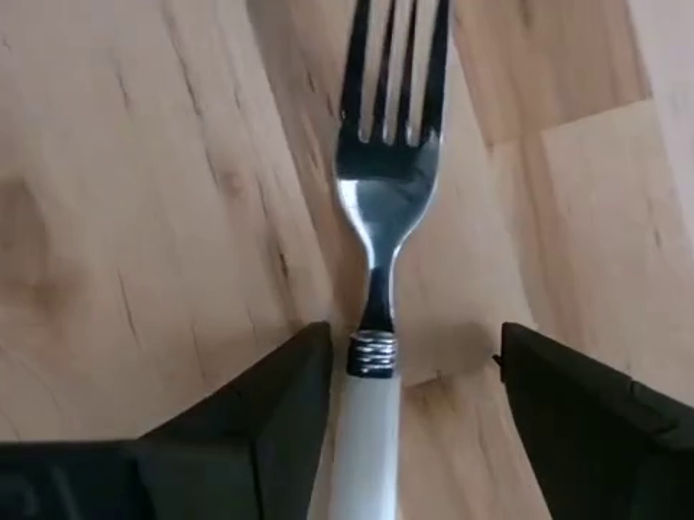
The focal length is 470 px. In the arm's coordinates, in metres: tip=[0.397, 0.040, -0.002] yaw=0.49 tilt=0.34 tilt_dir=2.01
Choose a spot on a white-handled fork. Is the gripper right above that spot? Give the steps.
White-handled fork: pixel (383, 289)
Spot straight below the gripper: (420, 335)
Offset right in the image ≈ -0.010 m
Offset up in the image ≈ 0.012 m
Image right, in the arm's axes = (cos(yaw), sin(yaw)) = (cos(0.49), sin(0.49)) = (0.882, 0.471)
Image up, in the arm's axes = (-sin(yaw), cos(yaw)) = (-0.471, 0.882)
Move = offset right × image right + offset up × image up = -0.010 × (0.882, 0.471) + 0.012 × (-0.471, 0.882) = (-0.014, 0.006) m
New position = tip + move = (0.397, 0.040) + (-0.014, 0.006) = (0.383, 0.046) m
Distance to move = √((-0.014)² + 0.006²) = 0.015 m
Lined up (within 0.02 m)? 0.015 < 0.02, so yes
